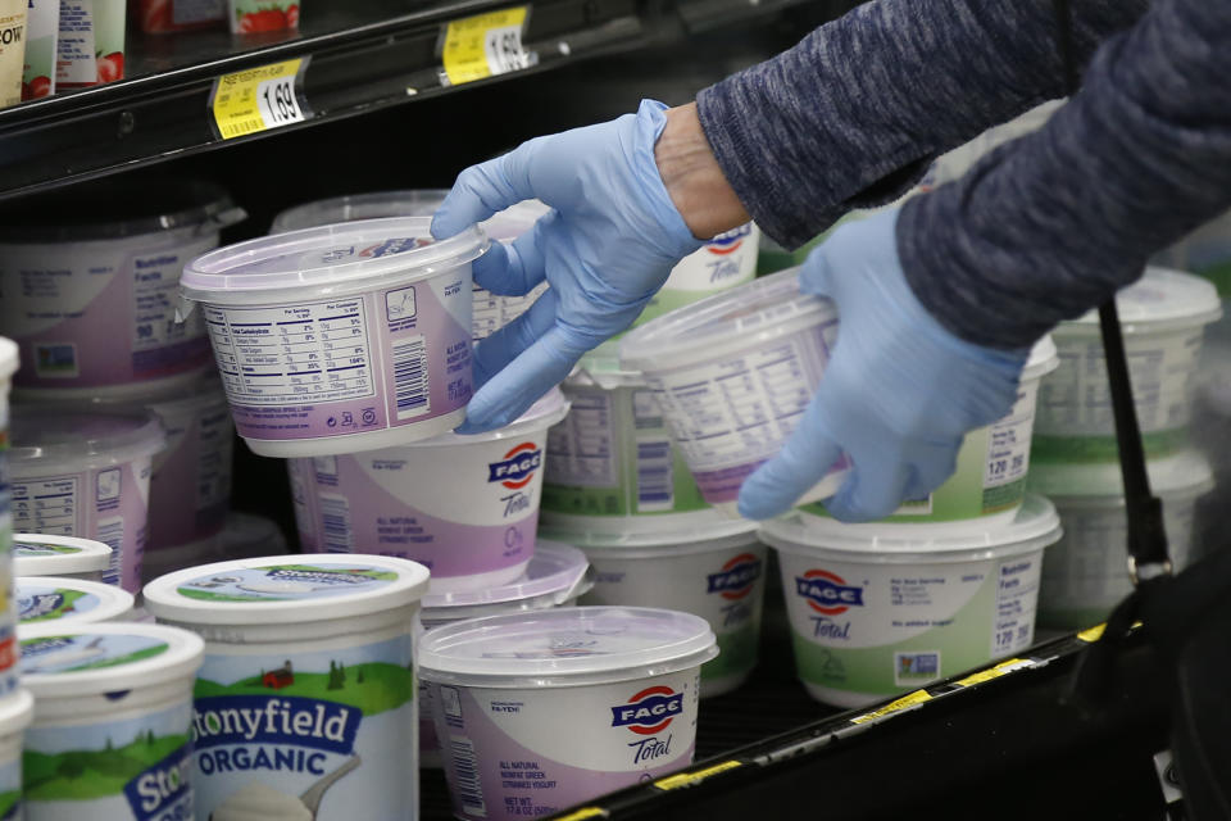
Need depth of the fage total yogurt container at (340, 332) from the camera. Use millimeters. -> 935
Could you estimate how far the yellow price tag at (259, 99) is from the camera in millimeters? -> 990
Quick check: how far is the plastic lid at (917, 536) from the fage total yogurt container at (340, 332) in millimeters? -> 341
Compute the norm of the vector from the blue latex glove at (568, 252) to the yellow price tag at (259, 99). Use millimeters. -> 139
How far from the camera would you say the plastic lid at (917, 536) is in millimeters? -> 1154
